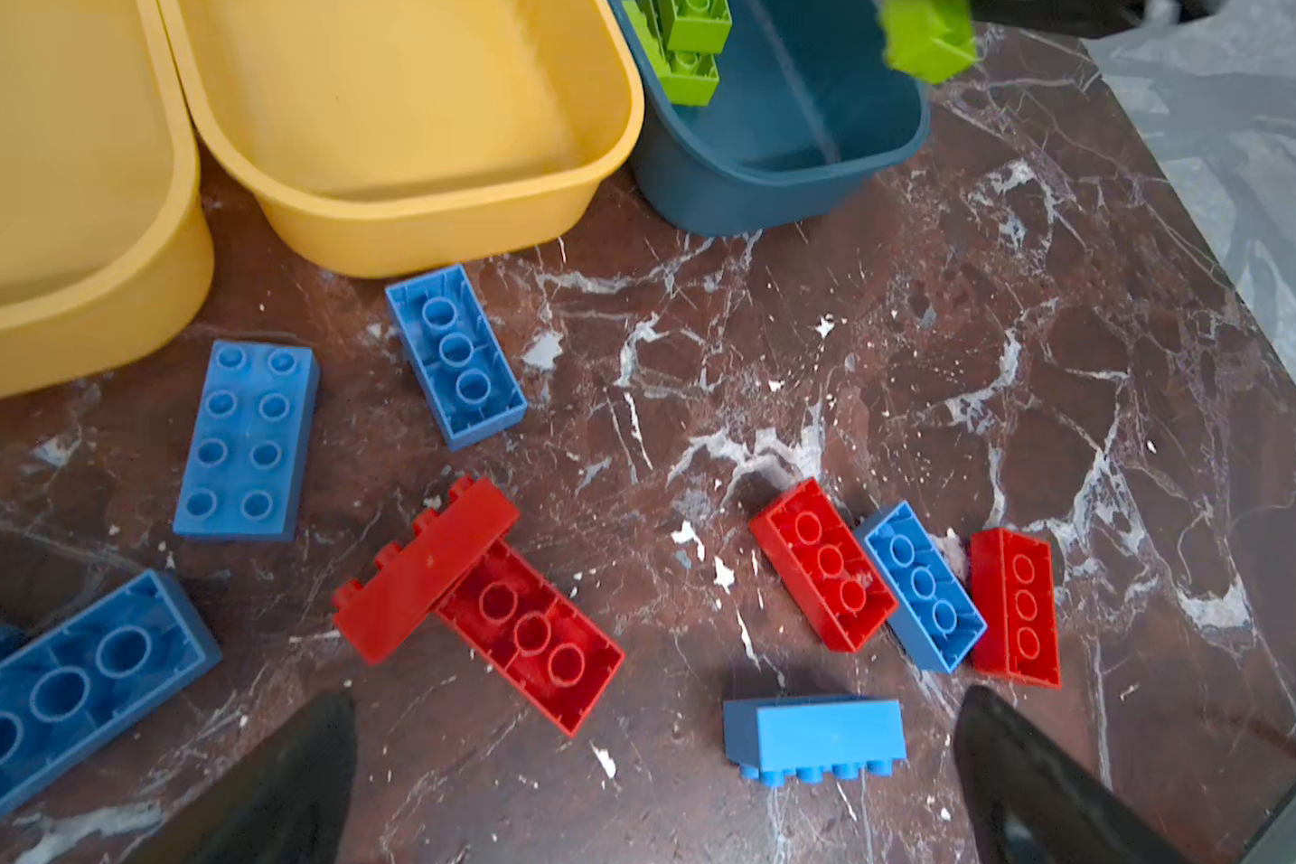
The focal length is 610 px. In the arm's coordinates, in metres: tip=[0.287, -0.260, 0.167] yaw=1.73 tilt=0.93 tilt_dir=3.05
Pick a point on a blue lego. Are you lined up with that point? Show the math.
Blue lego: at (813, 737)
Where the gripper would land, going straight down: (525, 700)
Gap right in the picture ≈ 0.106 m
Gap up in the picture ≈ -0.012 m
Picture right, in the arm's axes = (cos(yaw), sin(yaw)) = (cos(1.73), sin(1.73)) = (-0.159, 0.987)
Picture up, in the arm's axes = (-sin(yaw), cos(yaw)) = (-0.987, -0.159)
Move = gap right · picture right + gap up · picture up = 0.106 · (-0.159, 0.987) + (-0.012) · (-0.987, -0.159) = (-0.005, 0.107) m
Target = tip + move = (0.287, -0.260) + (-0.005, 0.107) = (0.282, -0.153) m
Length of the move = √((-0.005)² + 0.107²) = 0.107 m
Lined up (within 0.02 m)? 0.107 ≥ 0.02, so no
